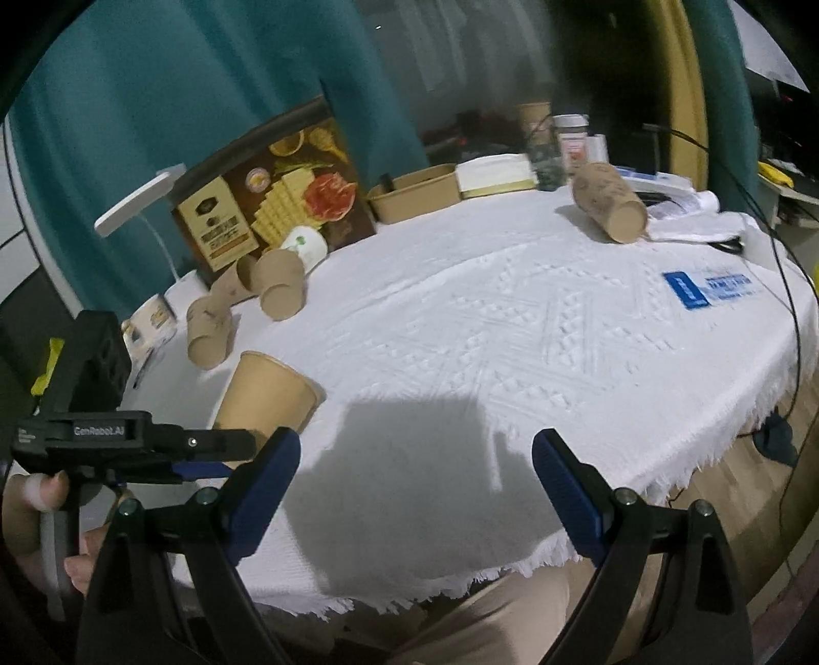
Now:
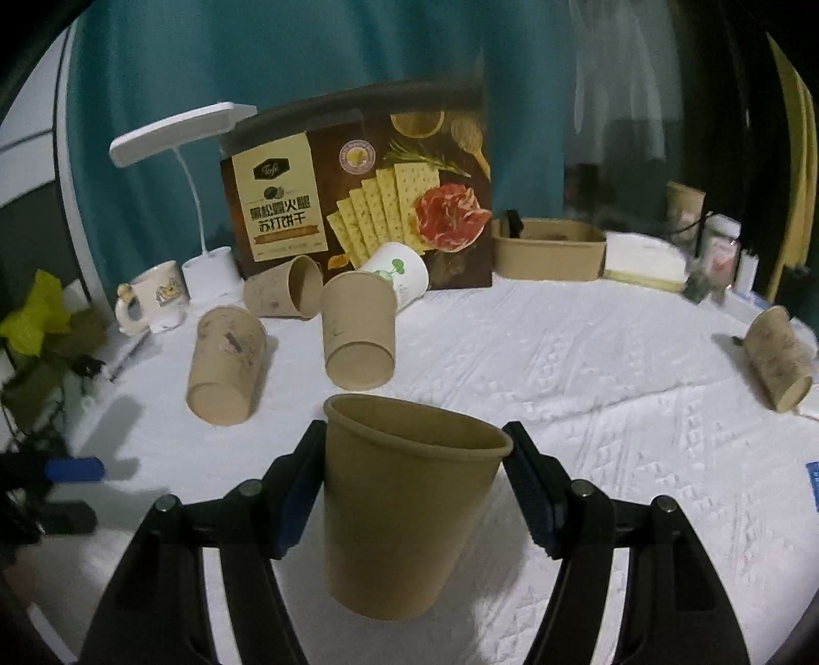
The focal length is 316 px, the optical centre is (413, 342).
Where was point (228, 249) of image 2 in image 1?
[194, 271]
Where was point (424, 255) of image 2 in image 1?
[320, 228]
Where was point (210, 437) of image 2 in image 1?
[206, 376]
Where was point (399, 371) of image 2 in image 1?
[307, 302]
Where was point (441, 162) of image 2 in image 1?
[311, 163]
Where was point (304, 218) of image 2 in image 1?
[237, 231]
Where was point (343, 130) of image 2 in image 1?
[244, 165]
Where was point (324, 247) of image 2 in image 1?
[255, 245]
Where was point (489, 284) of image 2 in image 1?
[374, 232]
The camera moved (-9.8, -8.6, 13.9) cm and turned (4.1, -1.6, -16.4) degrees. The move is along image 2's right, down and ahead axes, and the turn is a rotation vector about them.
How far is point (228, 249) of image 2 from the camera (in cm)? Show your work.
Same point in image 1: (194, 271)
Lens distortion: too large to triangulate
Depth ≈ 44.2 cm
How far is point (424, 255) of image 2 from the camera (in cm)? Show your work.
Same point in image 1: (320, 228)
Lens distortion: too large to triangulate
Depth ≈ 36.3 cm
